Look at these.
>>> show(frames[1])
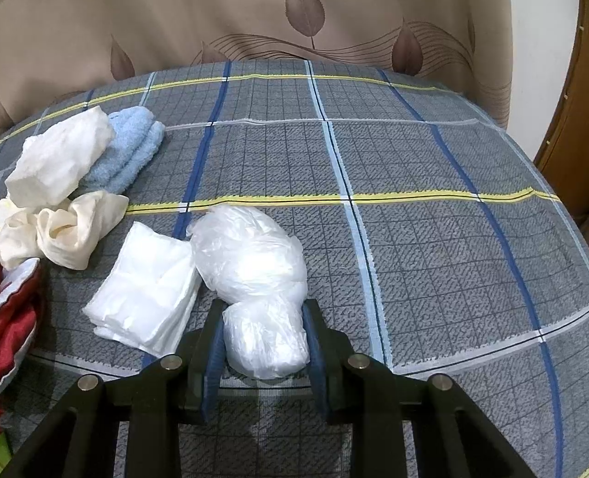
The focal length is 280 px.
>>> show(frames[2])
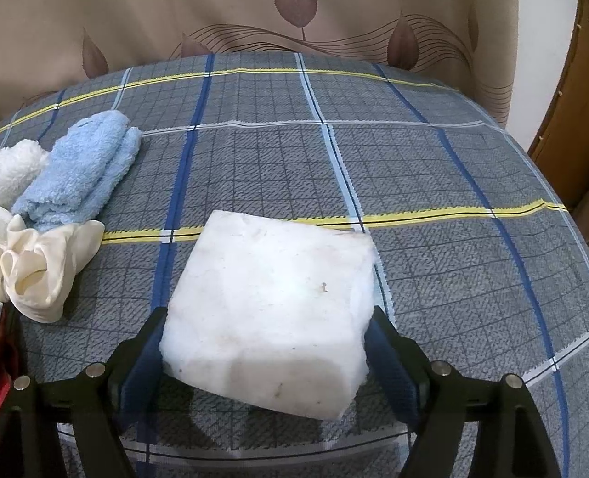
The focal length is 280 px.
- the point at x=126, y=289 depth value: 11.9 centimetres.
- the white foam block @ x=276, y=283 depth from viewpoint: 9.8 centimetres.
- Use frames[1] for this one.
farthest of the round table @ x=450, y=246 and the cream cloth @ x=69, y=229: The round table.
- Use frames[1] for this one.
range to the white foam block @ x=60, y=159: 11.4 centimetres.
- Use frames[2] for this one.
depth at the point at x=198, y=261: 10.2 centimetres.
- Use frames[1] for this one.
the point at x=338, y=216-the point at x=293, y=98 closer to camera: The point at x=338, y=216.
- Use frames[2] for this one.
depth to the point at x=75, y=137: 14.7 centimetres.
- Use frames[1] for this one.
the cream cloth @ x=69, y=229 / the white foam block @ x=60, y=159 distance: 4.2 centimetres.
